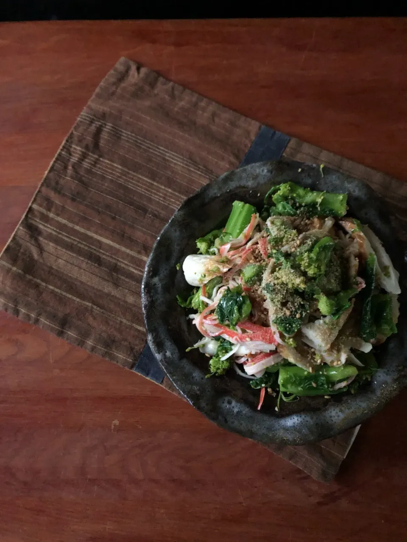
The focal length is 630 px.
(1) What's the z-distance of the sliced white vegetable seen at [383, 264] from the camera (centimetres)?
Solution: 47
